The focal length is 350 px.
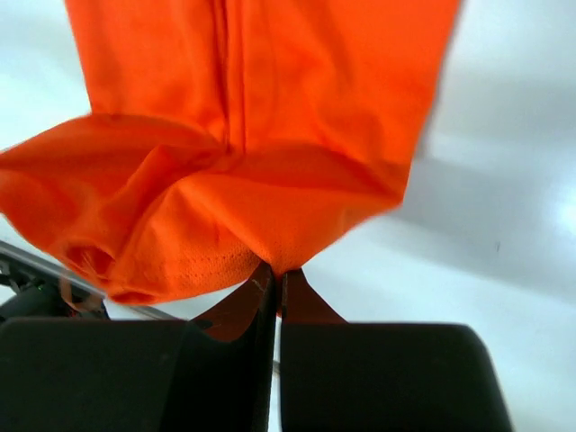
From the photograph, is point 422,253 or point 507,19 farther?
point 422,253

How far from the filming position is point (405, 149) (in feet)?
0.578

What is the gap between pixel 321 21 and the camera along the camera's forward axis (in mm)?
156

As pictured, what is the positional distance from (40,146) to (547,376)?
1.131 ft

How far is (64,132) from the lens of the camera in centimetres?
20.4

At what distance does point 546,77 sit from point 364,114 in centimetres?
7.7

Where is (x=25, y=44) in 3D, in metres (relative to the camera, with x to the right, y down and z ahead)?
(-0.203, -0.127, 0.254)

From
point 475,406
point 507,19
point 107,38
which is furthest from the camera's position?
point 107,38

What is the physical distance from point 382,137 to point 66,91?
24.4cm

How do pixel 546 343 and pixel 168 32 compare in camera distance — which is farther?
pixel 546 343

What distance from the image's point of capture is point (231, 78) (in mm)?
182

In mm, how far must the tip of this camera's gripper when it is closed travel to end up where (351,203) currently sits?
46

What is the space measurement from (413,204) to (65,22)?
254 millimetres

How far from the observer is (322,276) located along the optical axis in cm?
25.7

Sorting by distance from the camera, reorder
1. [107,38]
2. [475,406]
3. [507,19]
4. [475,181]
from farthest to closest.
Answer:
[107,38] → [475,181] → [507,19] → [475,406]

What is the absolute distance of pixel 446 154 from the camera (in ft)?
0.585

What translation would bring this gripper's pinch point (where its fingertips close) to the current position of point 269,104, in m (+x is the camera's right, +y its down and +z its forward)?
(-0.010, -0.077, 0.035)

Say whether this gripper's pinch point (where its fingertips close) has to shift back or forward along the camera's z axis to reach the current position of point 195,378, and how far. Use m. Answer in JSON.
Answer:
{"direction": "back", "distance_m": 0.112}

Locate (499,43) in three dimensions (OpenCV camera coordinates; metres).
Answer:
(0.084, -0.072, 0.146)

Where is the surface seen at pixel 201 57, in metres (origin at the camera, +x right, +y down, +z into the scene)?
(-0.052, -0.083, 0.183)

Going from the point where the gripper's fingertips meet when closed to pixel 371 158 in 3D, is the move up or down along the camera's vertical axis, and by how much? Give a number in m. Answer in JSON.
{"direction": "up", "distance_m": 0.048}

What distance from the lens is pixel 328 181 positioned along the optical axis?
0.176 meters

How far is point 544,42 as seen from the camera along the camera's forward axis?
140 mm

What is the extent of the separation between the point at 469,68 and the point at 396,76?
32 millimetres

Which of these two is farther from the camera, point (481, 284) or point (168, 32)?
point (481, 284)

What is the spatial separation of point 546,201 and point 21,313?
522mm

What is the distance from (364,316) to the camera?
26.3cm
